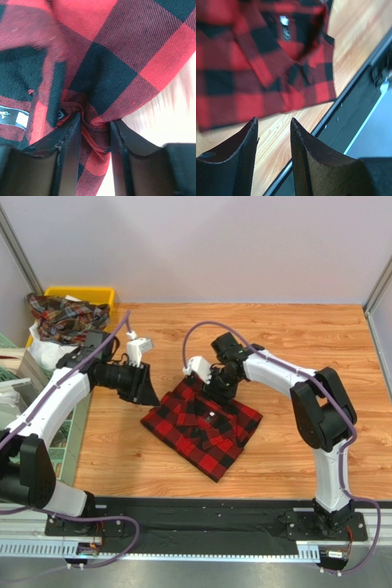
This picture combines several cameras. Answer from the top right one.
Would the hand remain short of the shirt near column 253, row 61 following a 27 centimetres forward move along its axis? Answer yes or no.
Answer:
No
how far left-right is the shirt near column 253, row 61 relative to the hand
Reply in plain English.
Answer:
About 3.4 centimetres left.
